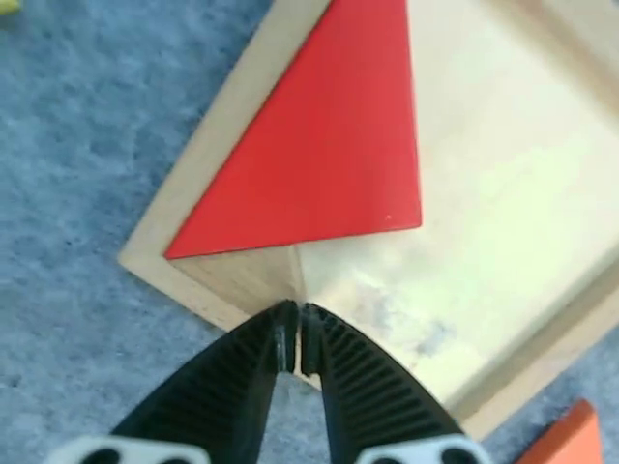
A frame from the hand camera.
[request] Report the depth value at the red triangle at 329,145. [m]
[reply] ~0.100 m
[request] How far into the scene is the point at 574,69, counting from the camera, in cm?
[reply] ~9.9 cm
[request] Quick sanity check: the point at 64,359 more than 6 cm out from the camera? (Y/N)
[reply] Y
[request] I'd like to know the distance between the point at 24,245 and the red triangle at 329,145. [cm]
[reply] ~8.9 cm
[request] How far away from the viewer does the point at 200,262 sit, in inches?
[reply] ~4.5 in
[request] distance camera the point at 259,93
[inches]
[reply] ~3.8 in
